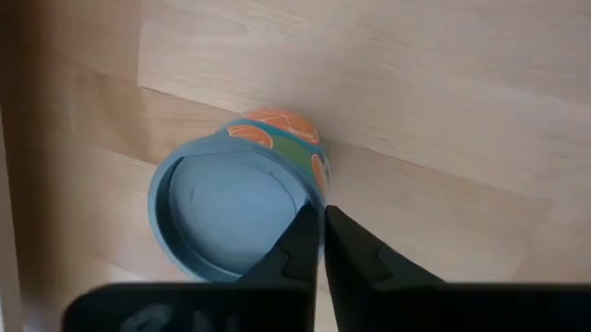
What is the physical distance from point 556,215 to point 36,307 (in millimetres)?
392

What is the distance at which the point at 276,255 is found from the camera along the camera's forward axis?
0.214 feet

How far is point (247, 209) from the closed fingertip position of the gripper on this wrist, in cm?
2.9

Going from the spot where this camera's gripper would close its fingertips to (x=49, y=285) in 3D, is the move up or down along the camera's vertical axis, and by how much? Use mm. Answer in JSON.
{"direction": "down", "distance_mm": 83}

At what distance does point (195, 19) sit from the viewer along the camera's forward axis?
0.527 feet

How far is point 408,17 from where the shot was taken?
5.34 inches

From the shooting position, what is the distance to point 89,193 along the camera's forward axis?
0.703 feet

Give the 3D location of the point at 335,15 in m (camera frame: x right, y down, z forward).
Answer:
(0.019, -0.073, 0.143)

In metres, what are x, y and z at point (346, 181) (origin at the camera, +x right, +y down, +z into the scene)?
(0.028, 0.007, 0.164)

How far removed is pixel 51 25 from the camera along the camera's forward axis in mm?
184

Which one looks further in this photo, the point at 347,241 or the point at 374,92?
the point at 374,92

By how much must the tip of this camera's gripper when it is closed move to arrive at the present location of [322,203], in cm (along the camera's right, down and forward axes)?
(-0.1, -0.6, -0.7)

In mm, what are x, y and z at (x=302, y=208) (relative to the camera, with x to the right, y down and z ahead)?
(2, 13, 95)

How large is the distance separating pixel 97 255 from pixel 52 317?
0.098 metres

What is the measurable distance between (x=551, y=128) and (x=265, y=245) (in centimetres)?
13.7

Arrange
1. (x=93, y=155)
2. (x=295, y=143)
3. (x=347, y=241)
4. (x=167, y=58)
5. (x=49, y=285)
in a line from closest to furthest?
(x=347, y=241), (x=295, y=143), (x=167, y=58), (x=93, y=155), (x=49, y=285)

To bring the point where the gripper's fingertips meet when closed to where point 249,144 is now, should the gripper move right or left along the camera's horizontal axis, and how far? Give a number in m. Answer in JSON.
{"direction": "left", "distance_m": 0.026}

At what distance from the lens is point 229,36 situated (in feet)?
0.520

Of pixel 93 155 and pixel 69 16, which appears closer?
pixel 69 16

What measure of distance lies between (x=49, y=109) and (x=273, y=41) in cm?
16.5

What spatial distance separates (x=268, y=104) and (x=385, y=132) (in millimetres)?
64

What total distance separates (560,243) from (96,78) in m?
0.275

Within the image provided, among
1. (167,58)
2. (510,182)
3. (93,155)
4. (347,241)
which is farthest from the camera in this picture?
(93,155)

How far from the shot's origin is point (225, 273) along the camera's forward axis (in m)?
0.123

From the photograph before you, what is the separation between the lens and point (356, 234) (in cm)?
7.8

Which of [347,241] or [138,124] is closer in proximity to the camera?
[347,241]

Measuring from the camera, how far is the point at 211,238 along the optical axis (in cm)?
12.2
